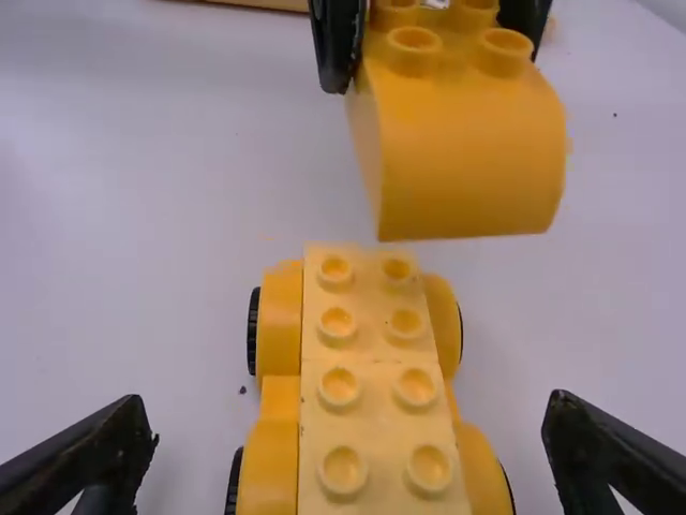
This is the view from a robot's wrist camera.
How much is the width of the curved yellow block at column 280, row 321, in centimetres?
That'd be about 1.1 centimetres.

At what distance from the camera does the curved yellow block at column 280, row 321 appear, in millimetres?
Around 106 millimetres.

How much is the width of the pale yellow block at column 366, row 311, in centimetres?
I'd estimate 3.1 centimetres.

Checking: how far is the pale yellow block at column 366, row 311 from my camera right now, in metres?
Its depth is about 0.105 metres.

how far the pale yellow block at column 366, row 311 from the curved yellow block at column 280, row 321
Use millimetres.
They're about 22 millimetres apart.

